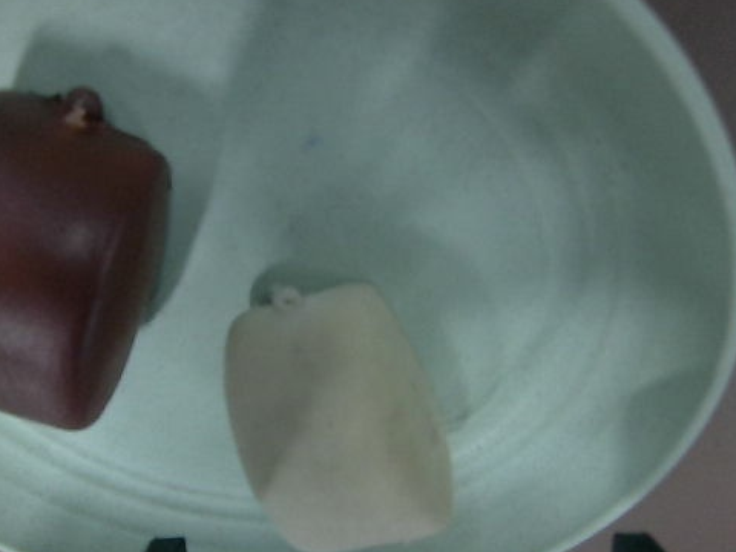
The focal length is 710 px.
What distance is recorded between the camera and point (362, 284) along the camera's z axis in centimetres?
15.2

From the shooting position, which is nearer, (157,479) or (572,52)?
(572,52)

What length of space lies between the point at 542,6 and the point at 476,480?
129 millimetres

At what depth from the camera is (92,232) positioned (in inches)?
4.39

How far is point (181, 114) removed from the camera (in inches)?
5.12

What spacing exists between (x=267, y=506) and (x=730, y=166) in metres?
0.105

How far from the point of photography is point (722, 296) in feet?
0.421

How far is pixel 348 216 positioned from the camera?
0.144m

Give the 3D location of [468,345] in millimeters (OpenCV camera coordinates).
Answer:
(23, 16, 166)

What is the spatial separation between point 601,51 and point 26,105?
0.091 m

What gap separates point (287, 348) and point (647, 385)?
0.077 meters

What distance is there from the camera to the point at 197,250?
5.93 inches

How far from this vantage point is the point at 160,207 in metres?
0.127

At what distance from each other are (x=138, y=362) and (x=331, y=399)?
0.063 m

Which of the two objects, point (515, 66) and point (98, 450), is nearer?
point (515, 66)

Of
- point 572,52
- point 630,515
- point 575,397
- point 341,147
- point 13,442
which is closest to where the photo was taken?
point 572,52

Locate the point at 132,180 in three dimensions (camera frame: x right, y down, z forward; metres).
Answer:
(-0.039, -0.016, 0.117)

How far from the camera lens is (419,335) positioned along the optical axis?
0.165 m

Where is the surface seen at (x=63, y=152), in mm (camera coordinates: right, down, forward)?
(-49, -20, 113)

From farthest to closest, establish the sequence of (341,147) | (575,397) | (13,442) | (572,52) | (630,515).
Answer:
(630,515)
(13,442)
(575,397)
(341,147)
(572,52)

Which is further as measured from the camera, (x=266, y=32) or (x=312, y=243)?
(x=312, y=243)

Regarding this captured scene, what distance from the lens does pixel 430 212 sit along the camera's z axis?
0.143 m
